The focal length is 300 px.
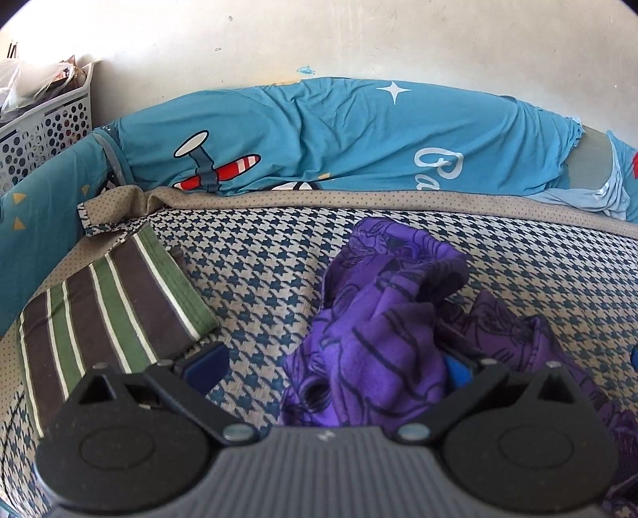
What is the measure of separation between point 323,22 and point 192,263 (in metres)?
0.431

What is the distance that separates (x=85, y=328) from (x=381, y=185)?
427mm

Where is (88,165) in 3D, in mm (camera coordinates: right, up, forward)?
(-403, 185, 358)

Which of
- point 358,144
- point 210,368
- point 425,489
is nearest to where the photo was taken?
point 425,489

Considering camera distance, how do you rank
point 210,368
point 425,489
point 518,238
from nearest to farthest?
point 425,489 → point 210,368 → point 518,238

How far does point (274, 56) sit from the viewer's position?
0.403 meters

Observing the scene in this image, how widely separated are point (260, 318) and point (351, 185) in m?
0.241

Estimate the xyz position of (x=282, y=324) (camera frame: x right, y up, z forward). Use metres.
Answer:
(-0.041, -0.047, 0.276)

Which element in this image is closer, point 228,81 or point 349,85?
point 349,85

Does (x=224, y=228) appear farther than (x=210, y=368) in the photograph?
Yes

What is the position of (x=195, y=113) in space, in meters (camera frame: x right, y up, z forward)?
(-0.213, 0.263, 0.399)

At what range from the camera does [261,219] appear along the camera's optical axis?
39.9 centimetres

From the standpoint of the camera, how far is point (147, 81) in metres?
0.425

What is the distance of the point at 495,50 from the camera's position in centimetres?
33.7

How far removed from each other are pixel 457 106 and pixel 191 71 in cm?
47.0

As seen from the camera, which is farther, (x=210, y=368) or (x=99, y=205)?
(x=99, y=205)

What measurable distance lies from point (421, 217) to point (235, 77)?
40.4 centimetres

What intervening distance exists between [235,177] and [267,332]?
283 millimetres

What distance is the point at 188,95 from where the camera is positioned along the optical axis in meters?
0.407

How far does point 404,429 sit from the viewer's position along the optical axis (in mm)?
60

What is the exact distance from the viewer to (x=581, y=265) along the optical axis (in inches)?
11.96

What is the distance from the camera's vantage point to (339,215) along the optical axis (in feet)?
1.322

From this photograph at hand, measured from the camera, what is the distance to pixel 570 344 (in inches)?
9.16
